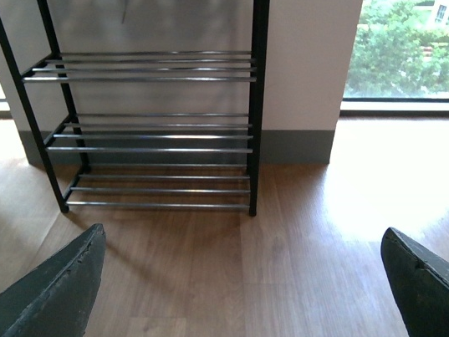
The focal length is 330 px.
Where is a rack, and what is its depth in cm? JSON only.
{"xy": [181, 173], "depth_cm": 96.8}
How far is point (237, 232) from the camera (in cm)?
78.6
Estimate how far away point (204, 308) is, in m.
0.631
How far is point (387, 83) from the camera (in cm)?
122.7
